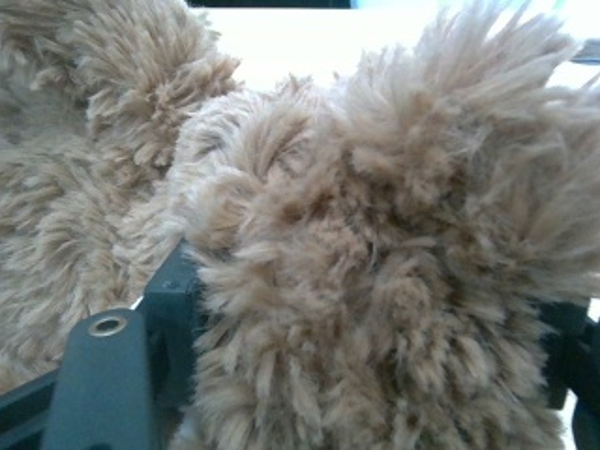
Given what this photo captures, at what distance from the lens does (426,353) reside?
0.196ft

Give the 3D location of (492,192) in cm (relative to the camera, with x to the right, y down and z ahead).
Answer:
(3.0, -0.5, 6.2)

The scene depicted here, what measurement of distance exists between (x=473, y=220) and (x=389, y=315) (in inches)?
0.77

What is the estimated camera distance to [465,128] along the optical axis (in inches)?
2.47

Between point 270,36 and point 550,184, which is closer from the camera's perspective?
point 550,184

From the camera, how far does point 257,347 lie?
0.064 meters

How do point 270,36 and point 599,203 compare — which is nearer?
point 599,203

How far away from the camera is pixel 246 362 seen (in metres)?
0.065

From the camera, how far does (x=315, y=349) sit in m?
0.063

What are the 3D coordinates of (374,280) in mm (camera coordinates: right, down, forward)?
(11, 9, 63)

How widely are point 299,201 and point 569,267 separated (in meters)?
0.044

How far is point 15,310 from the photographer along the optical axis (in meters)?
0.128

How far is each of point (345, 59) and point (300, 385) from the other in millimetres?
368

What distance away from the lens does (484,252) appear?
0.200 ft

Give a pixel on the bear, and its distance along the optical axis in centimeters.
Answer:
[383, 282], 6.2 centimeters

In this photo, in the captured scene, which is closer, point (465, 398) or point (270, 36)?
point (465, 398)

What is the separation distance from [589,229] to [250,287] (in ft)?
0.179

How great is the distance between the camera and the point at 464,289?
2.47 inches
